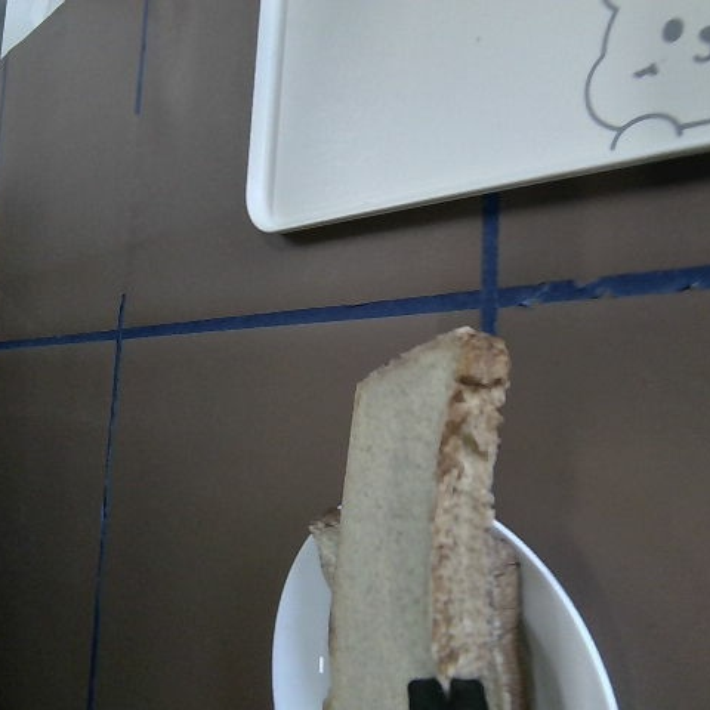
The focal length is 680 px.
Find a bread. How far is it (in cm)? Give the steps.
Position in the image: (425, 583)
Edges: (406, 353), (421, 677)
Size in the image = √((421 − 406)² + (677 − 353)²) = 324 px
Real size ≈ 7.6 cm
Depth = focal length × real size ÷ size in the image = 680 × 7.6 ÷ 324 = 16.0 cm
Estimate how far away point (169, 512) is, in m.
0.535
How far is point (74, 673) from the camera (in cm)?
61.4
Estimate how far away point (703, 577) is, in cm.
26.6
